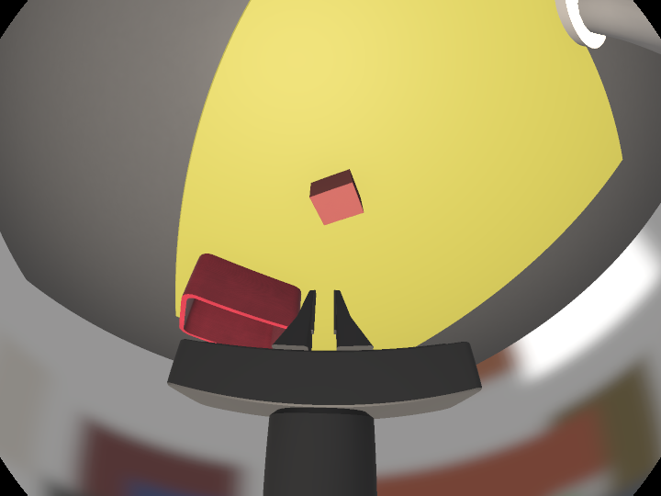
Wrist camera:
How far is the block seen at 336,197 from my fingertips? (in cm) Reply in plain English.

Straight-line range from the fingertips to the block seen at 336,197: 10.5 centimetres.

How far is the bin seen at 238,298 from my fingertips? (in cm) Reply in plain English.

Straight-line range from the fingertips to the bin seen at 238,298: 18.7 centimetres.

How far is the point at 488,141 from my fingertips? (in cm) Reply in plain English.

Straight-line range from the fingertips to the point at 488,141: 23.1 centimetres.

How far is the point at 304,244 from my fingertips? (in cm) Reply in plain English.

Straight-line range from the fingertips to the point at 304,244: 16.0 centimetres.

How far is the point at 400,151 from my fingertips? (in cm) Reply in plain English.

Straight-line range from the fingertips to the point at 400,151: 16.0 centimetres.

